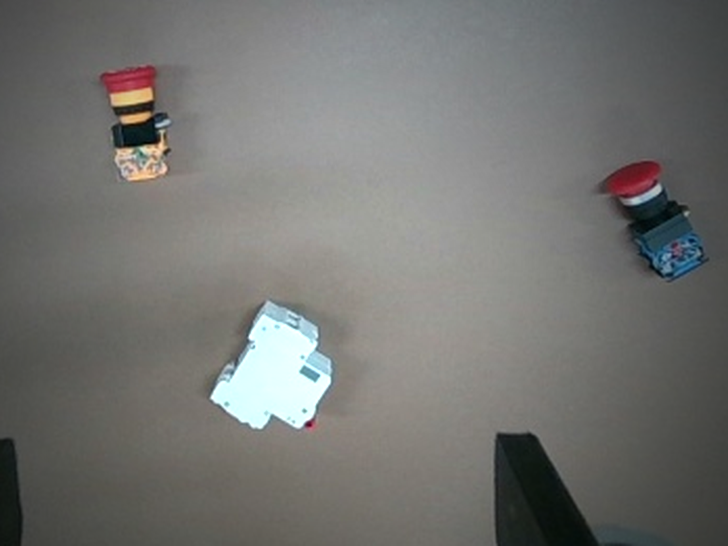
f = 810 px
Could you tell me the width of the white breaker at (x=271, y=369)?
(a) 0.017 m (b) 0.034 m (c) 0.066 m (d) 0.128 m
(c) 0.066 m
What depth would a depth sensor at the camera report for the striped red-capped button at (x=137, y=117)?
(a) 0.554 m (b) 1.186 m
(a) 0.554 m
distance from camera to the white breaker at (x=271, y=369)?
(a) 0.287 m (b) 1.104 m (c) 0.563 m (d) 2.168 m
(c) 0.563 m
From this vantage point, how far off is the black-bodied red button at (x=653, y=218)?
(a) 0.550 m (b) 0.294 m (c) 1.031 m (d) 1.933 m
(a) 0.550 m
